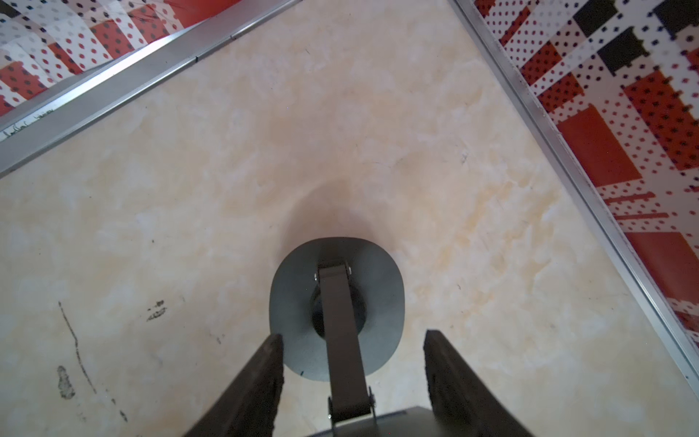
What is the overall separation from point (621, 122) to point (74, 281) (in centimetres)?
42.2

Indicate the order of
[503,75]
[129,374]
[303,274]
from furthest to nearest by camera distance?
[503,75] → [129,374] → [303,274]

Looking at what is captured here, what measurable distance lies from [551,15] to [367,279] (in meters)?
0.242

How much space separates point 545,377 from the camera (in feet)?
0.568

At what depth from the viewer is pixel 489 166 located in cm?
18.4

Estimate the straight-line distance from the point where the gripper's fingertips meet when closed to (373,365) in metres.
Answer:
0.072

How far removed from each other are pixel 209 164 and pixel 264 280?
91 mm

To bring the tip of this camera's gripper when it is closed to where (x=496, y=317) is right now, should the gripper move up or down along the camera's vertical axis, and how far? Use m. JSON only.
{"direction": "down", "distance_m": 0.020}

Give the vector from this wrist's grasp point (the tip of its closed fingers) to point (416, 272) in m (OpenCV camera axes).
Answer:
(0.046, -0.010, 0.084)

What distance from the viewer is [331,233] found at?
0.179 meters

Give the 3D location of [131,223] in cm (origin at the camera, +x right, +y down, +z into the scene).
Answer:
(-16.3, 0.7, 17.9)

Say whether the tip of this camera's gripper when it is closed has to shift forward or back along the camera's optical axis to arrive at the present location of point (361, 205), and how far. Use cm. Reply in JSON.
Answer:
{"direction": "forward", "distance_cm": 8.7}

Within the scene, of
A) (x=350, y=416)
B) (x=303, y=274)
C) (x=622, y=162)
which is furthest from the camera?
(x=622, y=162)

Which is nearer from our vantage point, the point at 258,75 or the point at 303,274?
the point at 303,274

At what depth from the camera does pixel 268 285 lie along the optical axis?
176 millimetres

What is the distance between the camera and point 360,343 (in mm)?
151

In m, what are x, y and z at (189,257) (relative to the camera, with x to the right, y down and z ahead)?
(-0.120, 0.030, 0.177)

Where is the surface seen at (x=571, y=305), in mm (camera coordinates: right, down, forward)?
(157, 63, 177)

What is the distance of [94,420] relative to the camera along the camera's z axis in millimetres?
168

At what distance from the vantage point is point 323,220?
0.590ft

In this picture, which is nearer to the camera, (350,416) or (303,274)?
(350,416)

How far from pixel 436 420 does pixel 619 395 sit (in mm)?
203

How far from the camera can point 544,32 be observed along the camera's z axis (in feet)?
0.670

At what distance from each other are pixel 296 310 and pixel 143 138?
0.552ft

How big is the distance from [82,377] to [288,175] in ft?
0.636

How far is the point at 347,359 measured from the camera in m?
0.104

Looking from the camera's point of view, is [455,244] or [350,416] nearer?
[350,416]
